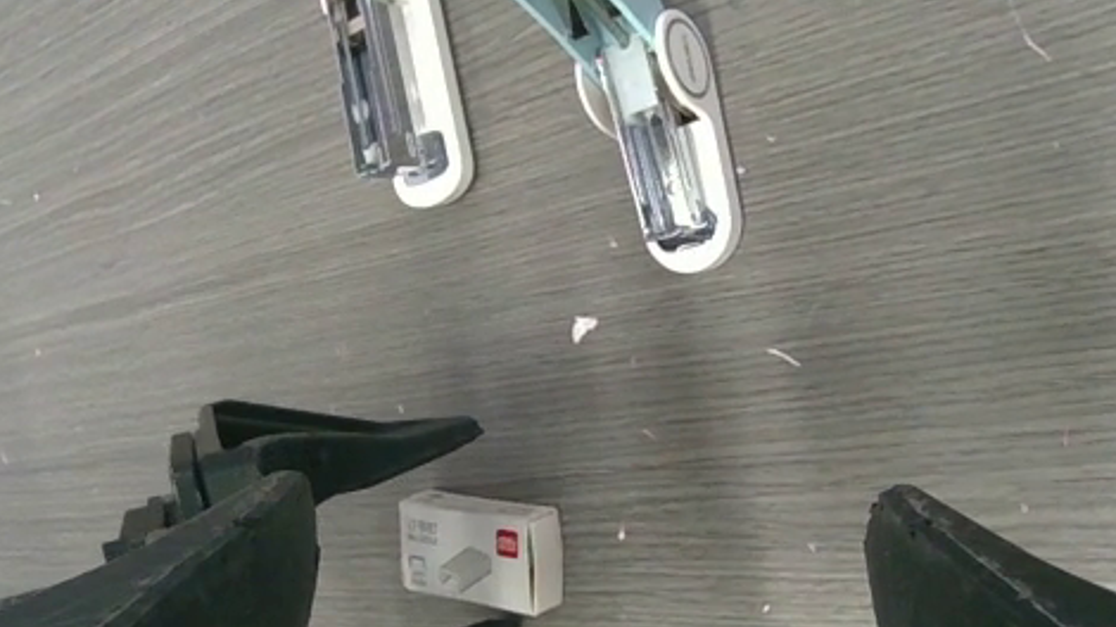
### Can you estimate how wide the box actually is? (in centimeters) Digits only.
3.4

